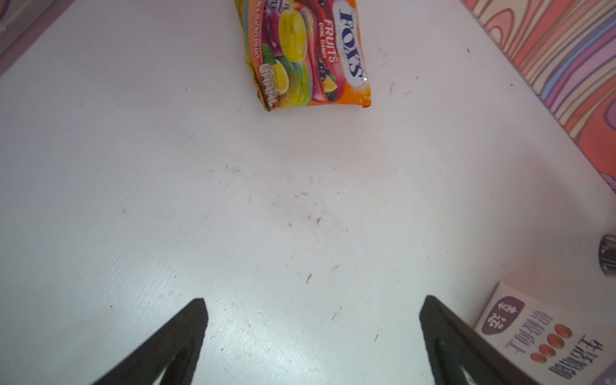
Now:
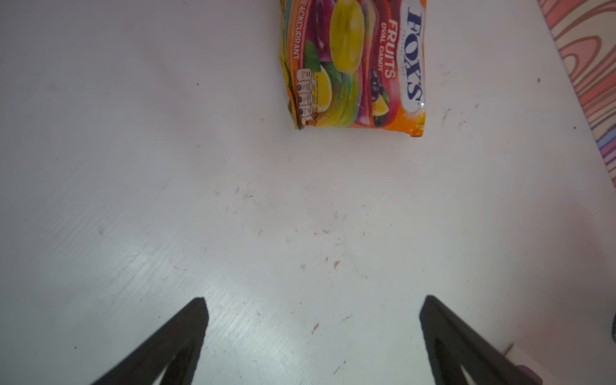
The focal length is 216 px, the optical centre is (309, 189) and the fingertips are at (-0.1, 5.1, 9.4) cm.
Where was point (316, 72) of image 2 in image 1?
[273, 65]
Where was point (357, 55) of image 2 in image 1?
[303, 48]
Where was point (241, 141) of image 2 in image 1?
[224, 127]
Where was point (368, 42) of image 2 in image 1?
[310, 38]
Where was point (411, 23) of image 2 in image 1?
[344, 20]
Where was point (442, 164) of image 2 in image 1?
[395, 127]
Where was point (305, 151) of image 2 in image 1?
[277, 130]
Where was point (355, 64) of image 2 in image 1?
[302, 55]
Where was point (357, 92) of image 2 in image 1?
[308, 75]
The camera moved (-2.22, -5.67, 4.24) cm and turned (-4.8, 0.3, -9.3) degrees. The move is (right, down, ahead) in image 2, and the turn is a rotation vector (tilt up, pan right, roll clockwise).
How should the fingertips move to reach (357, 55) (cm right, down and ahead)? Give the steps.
In image 1: (303, 48)
Lens distortion: small, but non-square pixels can throw off triangulation
Depth ≈ 17.3 cm
Right of the camera ≈ 3.8 cm
Down from the camera ≈ -10.0 cm
Offset = (right, down, depth) - fingertips = (3.8, -10.0, 17.3) - (-0.1, 5.1, 9.4) = (3.9, -15.1, 7.9) cm
Would the fingertips close on that exact spot? no
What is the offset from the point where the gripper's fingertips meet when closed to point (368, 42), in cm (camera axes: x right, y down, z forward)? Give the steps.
In image 1: (310, 38)
Lens distortion: small
Without the rotation = (310, 38) rotated by (4.8, -0.3, 9.3) degrees = (336, 12)
Parallax in x = 336 - 368 = -32 px
Pixels from centre = 336 - 309 = 27 px
Depth = (focal length · move right - pixels from centre · move ahead) / parallax = (216 · (-2.22) - 27 · 4.24) / (-32) = (-479.52 - 114.48) / (-32) = -594 / (-32) = 18.6 cm
Right of the camera ≈ 5.1 cm
Down from the camera ≈ -11.8 cm
Offset = (right, down, depth) - fingertips = (5.1, -11.8, 18.6) - (-0.1, 5.1, 9.4) = (5.2, -16.9, 9.2) cm
Would the fingertips close on that exact spot? no
